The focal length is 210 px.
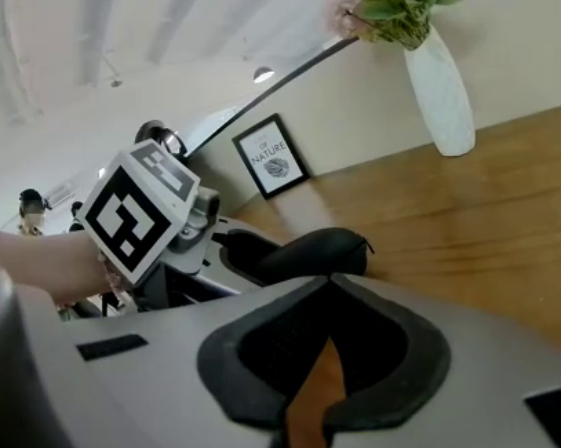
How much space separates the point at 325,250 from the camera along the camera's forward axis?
0.512 feet

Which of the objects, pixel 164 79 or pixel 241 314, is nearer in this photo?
pixel 241 314

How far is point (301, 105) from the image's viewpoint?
1.511 ft

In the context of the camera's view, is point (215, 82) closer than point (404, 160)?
No

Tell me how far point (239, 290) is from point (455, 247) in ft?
0.594

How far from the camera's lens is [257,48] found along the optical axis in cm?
425.8

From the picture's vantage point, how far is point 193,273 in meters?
0.149

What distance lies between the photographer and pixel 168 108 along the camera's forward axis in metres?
4.087

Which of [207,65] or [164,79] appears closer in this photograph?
[164,79]

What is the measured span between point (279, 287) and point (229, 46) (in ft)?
18.839

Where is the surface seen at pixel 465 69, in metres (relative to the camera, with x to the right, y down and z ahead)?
(0.304, -0.249, 0.196)

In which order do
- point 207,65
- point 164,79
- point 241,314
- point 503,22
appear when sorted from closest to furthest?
point 241,314
point 503,22
point 164,79
point 207,65

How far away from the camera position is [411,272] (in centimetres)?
16.3

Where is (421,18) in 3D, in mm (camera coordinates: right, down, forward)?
(154, -235, 129)

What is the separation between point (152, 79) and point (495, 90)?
5.429 m

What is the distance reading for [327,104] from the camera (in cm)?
41.5

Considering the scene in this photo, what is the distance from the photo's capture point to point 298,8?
3022 mm

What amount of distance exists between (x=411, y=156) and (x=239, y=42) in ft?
18.170

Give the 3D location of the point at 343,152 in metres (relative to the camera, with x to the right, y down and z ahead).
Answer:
(0.148, -0.169, 0.458)

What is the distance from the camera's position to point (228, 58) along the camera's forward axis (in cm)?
437.5

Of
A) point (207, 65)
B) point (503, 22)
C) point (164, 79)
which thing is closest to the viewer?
point (503, 22)

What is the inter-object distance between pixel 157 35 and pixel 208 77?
1.705m

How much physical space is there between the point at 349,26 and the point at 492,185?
0.868 ft
